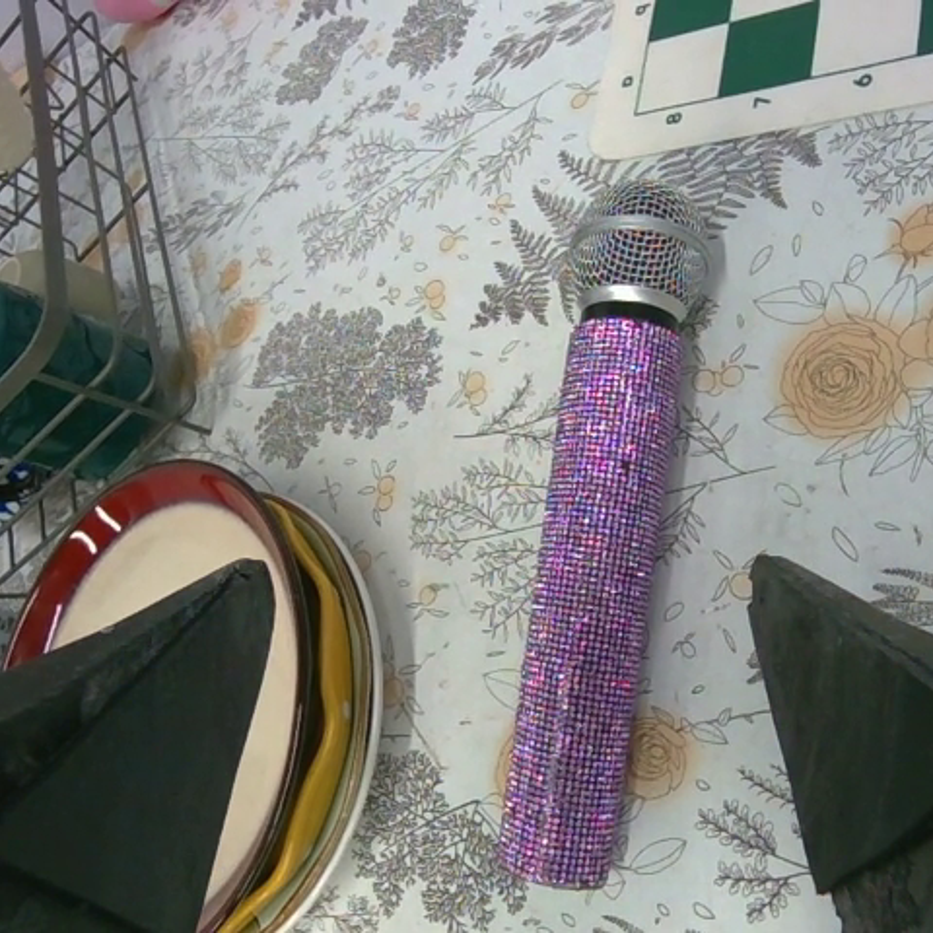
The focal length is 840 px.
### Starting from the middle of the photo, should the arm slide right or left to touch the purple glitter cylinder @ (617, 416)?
right

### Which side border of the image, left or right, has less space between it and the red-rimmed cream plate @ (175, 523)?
left

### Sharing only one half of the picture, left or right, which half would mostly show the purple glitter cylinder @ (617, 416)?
right

